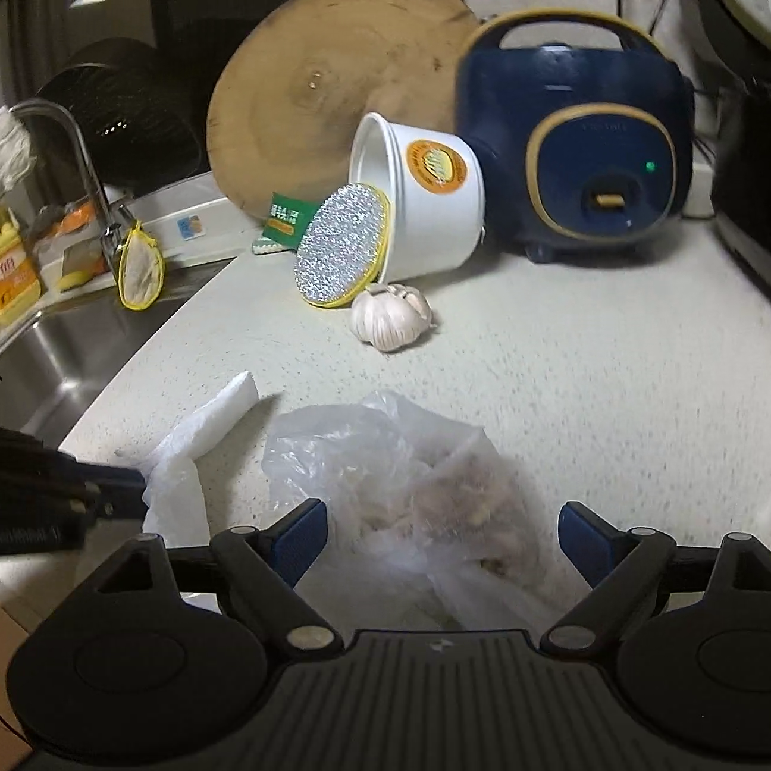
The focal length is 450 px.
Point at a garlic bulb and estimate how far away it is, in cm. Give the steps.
Pixel: (391, 319)
Edges: (350, 318), (433, 318)
Size in the image = 433 - 350 = 83 px
Real size ≈ 5.4 cm
Distance from the camera = focal length × real size / size in the image = 450 × 5.4 / 83 = 29.3 cm
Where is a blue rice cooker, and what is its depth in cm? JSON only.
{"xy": [585, 143], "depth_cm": 25.6}
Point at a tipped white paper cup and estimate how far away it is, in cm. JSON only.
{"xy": [430, 209], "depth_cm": 28.0}
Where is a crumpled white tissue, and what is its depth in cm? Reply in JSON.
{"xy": [210, 429], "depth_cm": 22.4}
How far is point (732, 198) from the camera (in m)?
0.308
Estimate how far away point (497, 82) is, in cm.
26.5
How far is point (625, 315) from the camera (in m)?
0.292
